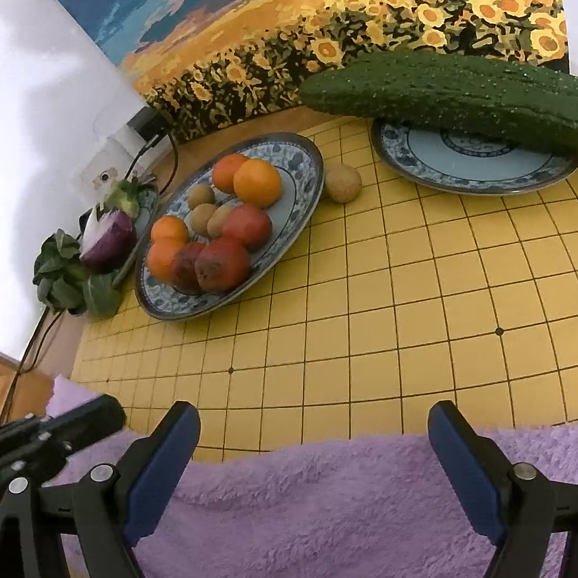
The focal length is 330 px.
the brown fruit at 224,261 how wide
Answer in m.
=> About 0.03m.
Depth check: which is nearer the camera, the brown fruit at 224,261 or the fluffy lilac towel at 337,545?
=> The fluffy lilac towel.
